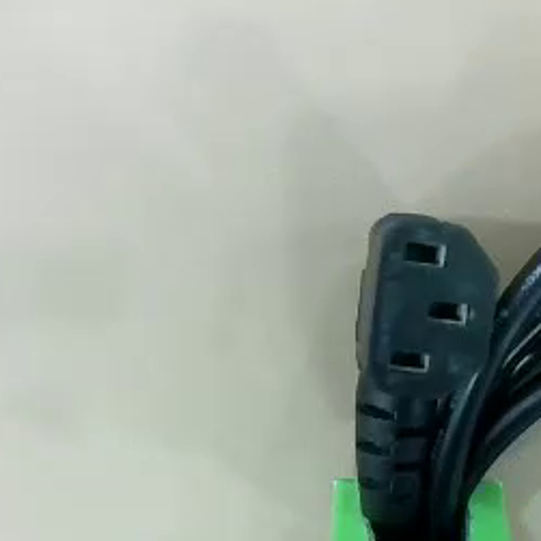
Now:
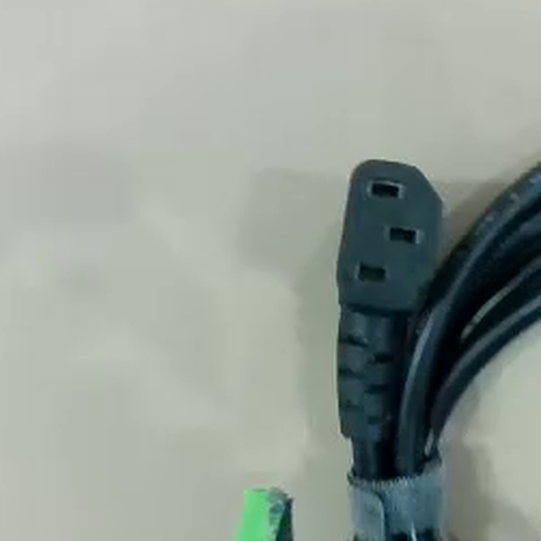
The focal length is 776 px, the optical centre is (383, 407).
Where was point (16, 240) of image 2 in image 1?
out of view
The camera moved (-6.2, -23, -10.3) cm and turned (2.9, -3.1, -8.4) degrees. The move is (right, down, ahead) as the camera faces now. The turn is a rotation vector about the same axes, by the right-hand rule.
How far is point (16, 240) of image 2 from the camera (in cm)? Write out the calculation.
In image 1: out of view, so can't triangulate
Depth by eye ≈ 17.2 cm
